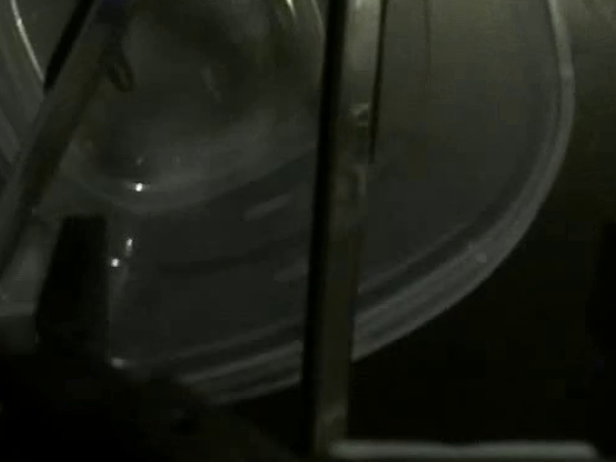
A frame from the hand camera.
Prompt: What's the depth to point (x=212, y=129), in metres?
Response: Close to 0.293 m.

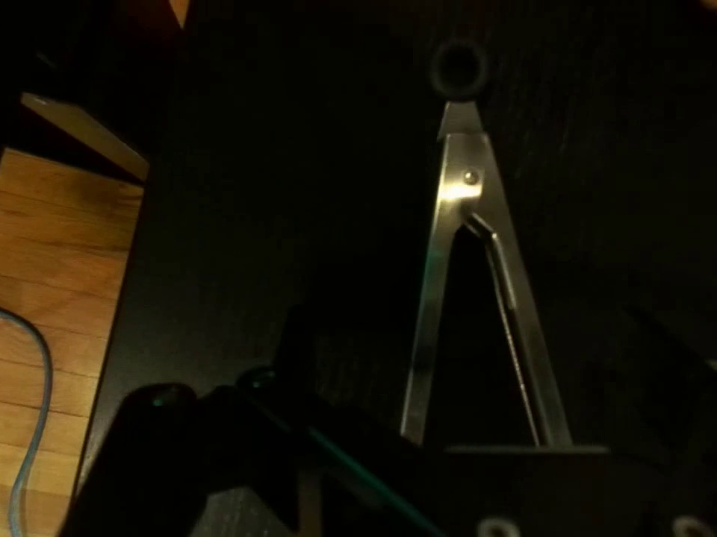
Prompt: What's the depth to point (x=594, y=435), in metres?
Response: Close to 0.203 m.

